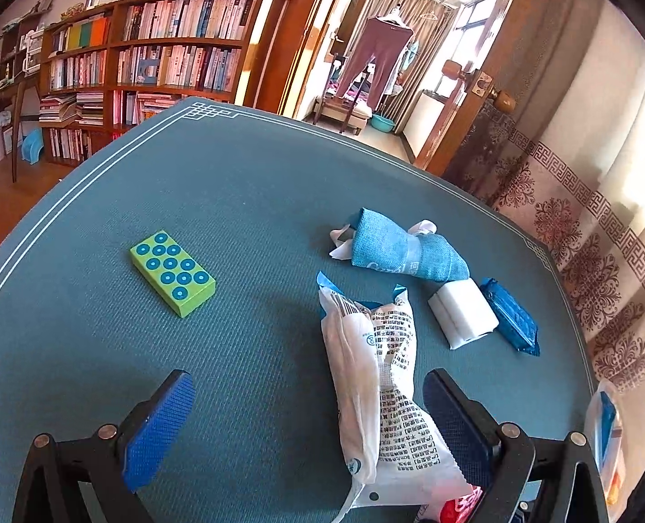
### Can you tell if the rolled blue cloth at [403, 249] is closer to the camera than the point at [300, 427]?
nope

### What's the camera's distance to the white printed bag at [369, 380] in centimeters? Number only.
12.6

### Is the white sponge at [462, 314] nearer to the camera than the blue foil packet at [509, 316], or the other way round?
white sponge

